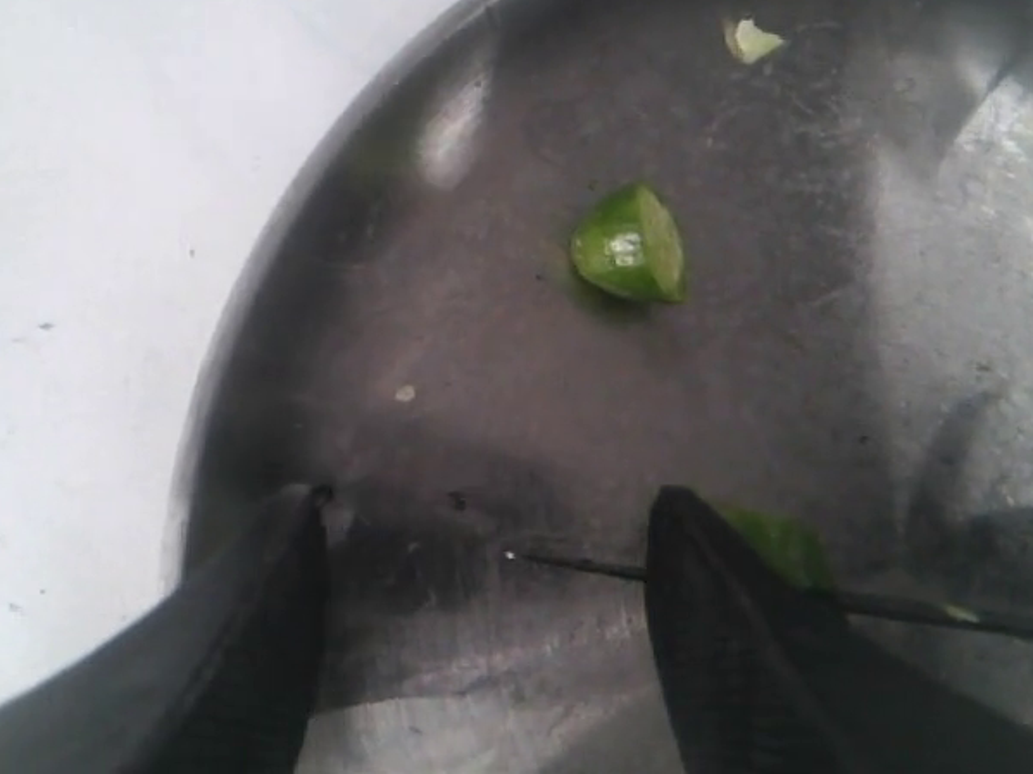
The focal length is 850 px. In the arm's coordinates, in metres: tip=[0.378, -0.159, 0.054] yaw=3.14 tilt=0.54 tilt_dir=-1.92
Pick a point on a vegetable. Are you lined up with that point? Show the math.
Vegetable: pixel (625, 249)
Spot straight below the gripper: (450, 526)
Offset right in the picture ≈ 0.029 m
Offset up in the picture ≈ 0.049 m
Picture right, in the arm's axes = (cos(yaw), sin(yaw)) = (cos(3.14), sin(3.14)) = (-1.000, 0.002)
Picture up, in the arm's axes = (-sin(yaw), cos(yaw)) = (-0.002, -1.000)
Move = offset right · picture right + offset up · picture up = 0.029 · (-1.000, 0.002) + 0.049 · (-0.002, -1.000) = (-0.029, -0.049) m
Target = tip + move = (0.378, -0.159) + (-0.029, -0.049) = (0.349, -0.208) m
Distance to move = √((-0.029)² + (-0.049)²) = 0.057 m
Lined up (within 0.02 m)? 0.057 ≥ 0.02, so no
